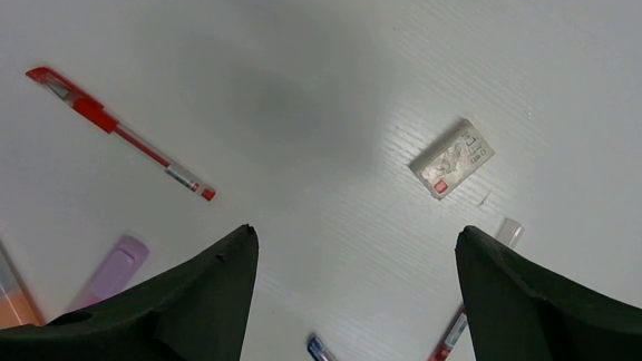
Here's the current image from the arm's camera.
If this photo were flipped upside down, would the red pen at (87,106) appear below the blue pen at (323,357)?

Yes.

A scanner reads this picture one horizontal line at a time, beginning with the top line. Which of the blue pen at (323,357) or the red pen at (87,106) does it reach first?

The red pen.

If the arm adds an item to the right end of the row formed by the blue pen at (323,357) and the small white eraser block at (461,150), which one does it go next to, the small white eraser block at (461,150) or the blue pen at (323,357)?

The small white eraser block.

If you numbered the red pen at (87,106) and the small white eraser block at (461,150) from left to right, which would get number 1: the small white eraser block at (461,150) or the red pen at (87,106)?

The red pen.

